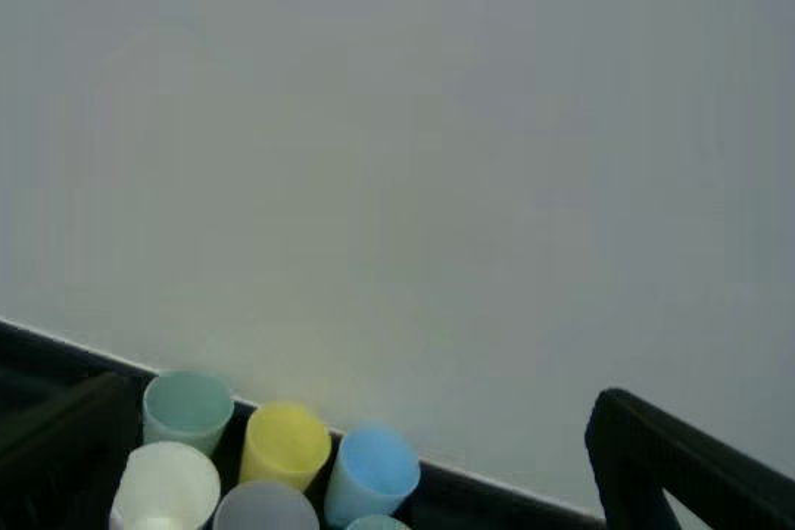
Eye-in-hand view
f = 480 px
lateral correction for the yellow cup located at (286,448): left
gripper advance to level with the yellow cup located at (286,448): 9 inches
